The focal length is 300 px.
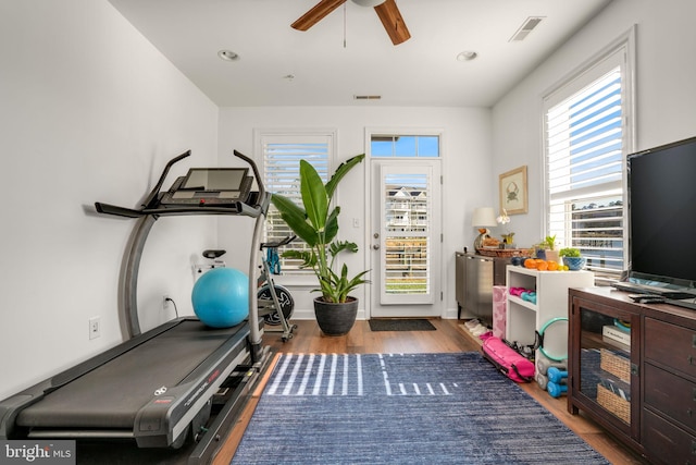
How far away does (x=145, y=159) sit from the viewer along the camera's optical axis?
2609 millimetres

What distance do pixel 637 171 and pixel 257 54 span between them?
9.97ft

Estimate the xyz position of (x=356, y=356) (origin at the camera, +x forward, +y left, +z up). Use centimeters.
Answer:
(278, -7, -113)

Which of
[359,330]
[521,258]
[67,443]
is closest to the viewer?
[67,443]

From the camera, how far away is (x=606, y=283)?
2230 mm

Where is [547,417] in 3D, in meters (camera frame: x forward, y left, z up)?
(1.85, -1.21, -1.12)

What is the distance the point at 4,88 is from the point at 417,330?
3726 millimetres

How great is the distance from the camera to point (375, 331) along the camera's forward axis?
3516mm

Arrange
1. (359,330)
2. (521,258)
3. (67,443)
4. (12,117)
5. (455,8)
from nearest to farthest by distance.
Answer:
(67,443) → (12,117) → (455,8) → (521,258) → (359,330)

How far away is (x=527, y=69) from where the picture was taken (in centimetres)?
311

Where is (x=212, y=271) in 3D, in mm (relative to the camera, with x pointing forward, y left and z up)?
(2357, 1049, -303)

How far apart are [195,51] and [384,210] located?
2.62 m

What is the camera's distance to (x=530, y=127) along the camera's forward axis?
3229 millimetres

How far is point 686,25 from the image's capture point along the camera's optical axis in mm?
1719

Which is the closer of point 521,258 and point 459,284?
point 521,258

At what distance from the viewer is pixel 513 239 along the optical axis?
3.51m

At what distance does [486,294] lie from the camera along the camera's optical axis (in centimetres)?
322

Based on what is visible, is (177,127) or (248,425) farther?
(177,127)

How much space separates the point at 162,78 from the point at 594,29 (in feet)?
12.1

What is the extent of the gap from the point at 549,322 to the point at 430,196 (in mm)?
2171

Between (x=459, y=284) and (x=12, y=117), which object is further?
(x=459, y=284)

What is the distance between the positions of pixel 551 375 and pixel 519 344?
1.82 feet

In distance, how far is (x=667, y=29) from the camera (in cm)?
182
